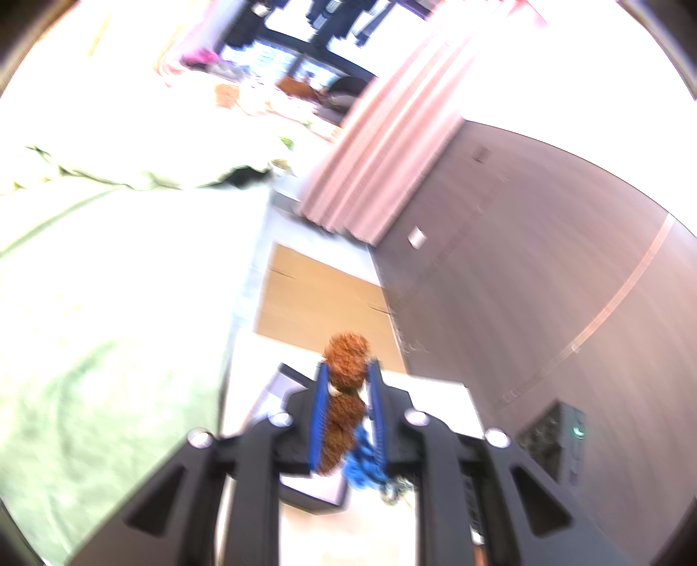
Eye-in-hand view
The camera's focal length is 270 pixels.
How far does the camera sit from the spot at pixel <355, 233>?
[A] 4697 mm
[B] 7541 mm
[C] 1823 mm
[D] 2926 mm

C

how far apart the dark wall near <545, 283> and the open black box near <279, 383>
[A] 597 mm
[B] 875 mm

B

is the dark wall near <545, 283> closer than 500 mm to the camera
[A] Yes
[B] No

B

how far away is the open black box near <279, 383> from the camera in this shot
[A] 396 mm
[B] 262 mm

B

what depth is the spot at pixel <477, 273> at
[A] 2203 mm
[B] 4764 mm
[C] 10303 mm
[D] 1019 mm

D

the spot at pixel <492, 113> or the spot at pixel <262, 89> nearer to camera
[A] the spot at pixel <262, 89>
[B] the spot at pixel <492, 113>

B

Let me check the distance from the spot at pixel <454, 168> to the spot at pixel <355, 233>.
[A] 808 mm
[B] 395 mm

A

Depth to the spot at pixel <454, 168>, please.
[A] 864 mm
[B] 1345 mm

B

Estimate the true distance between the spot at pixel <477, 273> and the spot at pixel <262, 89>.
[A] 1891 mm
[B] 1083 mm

A

